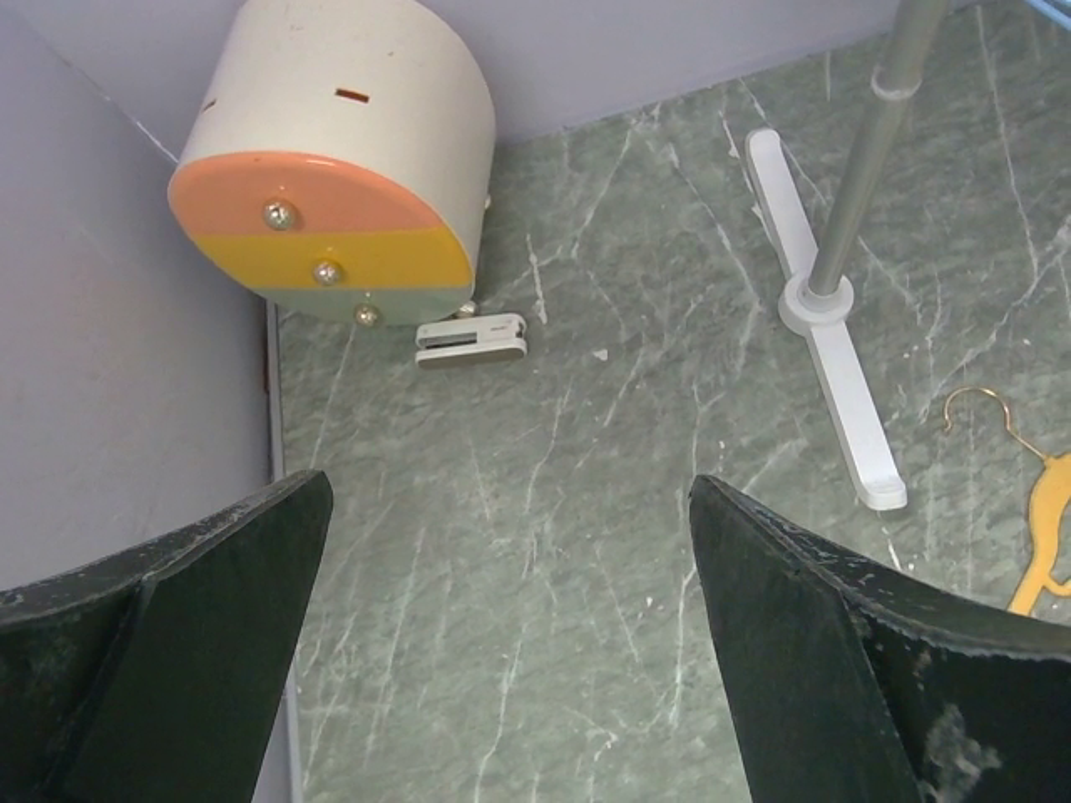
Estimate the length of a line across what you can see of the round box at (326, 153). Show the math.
Physical size ~ 22.7 cm
Edge pixels: (191, 133), (487, 177)
Apparent size = sqrt((487 - 191)**2 + (177 - 133)**2) = 299 px
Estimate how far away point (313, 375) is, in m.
0.67
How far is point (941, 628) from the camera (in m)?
0.07
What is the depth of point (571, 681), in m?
0.52
